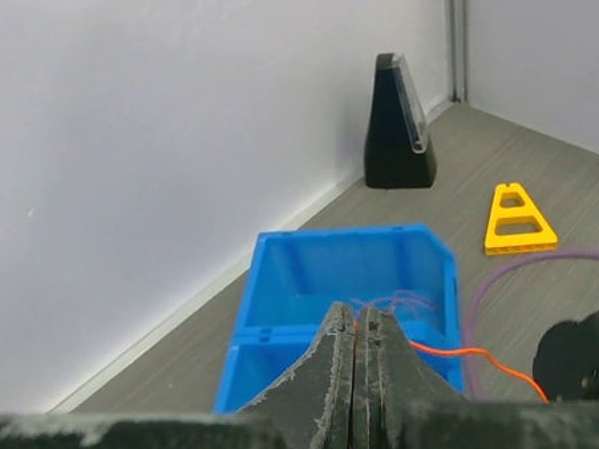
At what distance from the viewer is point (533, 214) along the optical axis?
76.7cm

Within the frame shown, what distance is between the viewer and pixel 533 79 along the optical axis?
91.2cm

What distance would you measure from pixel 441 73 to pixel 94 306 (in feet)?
2.242

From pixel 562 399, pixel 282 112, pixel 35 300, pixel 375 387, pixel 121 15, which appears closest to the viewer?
pixel 375 387

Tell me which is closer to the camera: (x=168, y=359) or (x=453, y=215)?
(x=168, y=359)

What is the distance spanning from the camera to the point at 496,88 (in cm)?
98.6

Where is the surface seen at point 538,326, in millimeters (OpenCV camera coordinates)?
(290, 123, 661)

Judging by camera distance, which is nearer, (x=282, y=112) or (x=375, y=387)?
(x=375, y=387)

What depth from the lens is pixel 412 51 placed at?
934 millimetres

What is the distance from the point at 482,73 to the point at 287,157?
40.5cm

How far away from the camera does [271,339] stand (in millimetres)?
603

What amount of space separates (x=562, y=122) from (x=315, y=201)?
0.432 m

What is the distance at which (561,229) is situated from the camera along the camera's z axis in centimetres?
75.9

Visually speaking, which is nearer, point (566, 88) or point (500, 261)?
point (500, 261)

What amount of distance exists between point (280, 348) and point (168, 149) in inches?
11.06

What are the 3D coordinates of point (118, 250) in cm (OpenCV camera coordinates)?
(-21.5, 3.2, 72.8)

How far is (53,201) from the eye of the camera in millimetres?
653

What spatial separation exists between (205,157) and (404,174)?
0.302 meters

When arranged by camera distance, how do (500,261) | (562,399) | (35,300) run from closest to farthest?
1. (562,399)
2. (35,300)
3. (500,261)

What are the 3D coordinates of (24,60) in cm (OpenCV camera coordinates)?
(-25.5, -15.4, 58.1)

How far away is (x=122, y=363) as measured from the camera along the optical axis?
769 millimetres

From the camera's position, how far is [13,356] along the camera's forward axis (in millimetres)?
695

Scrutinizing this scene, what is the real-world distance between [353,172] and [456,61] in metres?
0.286
